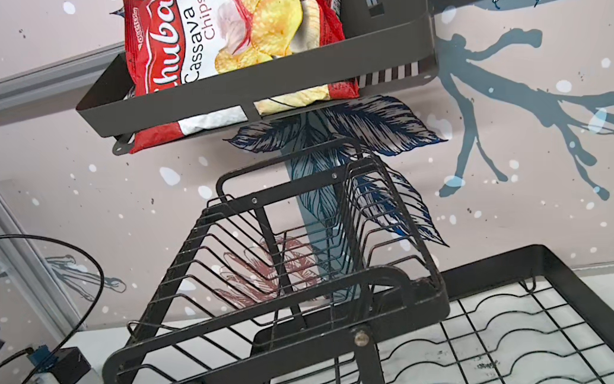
Give me the depth of the point at x=550, y=10. In centimetres, please.
44.9 cm.
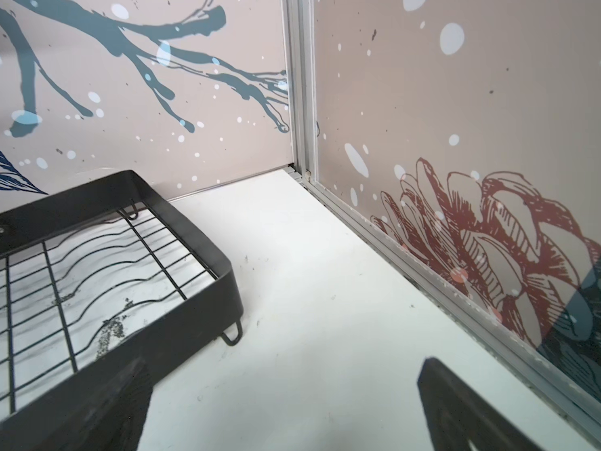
Give me the depth of the point at x=68, y=25. In centimetres, please.
32.5 cm.
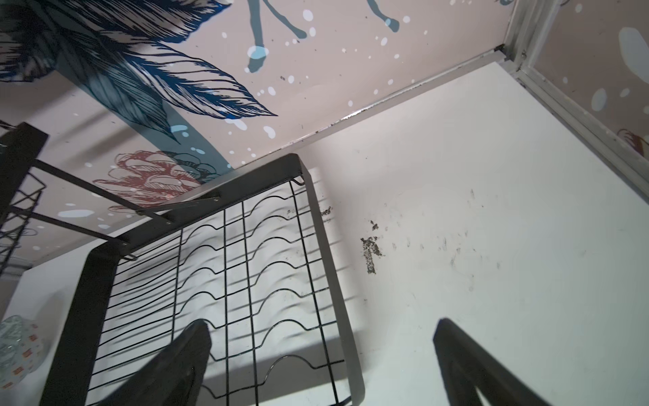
Give me the depth of the point at x=497, y=210. In centimetres, please.
27.5 cm.
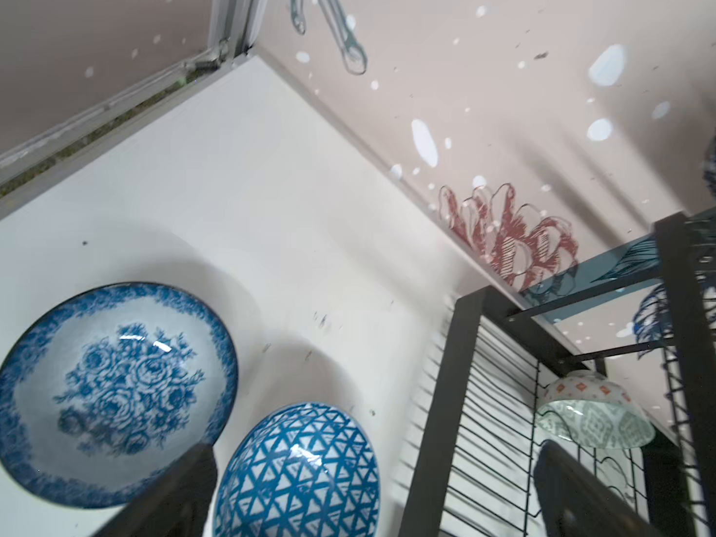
Give me the depth of the point at x=296, y=54. In centimetres, please.
43.4 cm.
